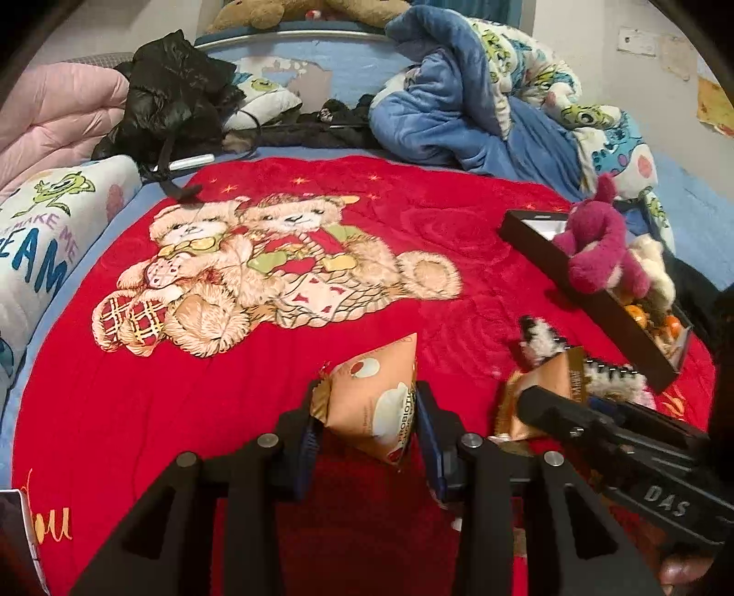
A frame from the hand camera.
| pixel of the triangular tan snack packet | <371, 404> |
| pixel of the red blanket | <321, 505> |
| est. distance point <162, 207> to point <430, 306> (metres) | 0.40 |
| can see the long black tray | true |
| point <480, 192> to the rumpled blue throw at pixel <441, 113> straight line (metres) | 0.32 |
